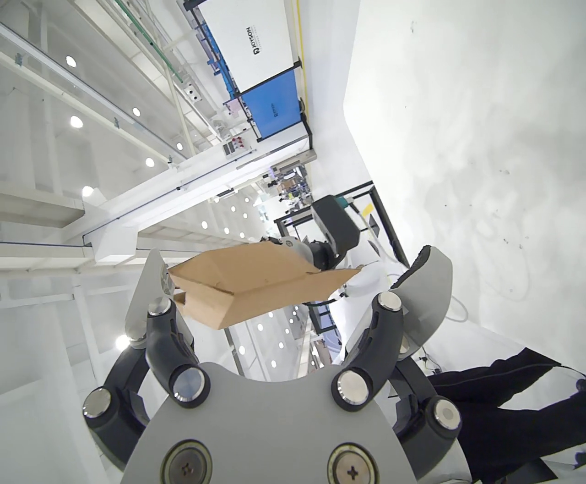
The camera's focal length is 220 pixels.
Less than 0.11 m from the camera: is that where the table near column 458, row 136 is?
No
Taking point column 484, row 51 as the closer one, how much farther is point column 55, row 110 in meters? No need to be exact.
It's 3.09 m farther away.
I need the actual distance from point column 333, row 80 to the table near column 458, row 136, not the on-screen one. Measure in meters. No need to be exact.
Roughly 2.65 m in a straight line.
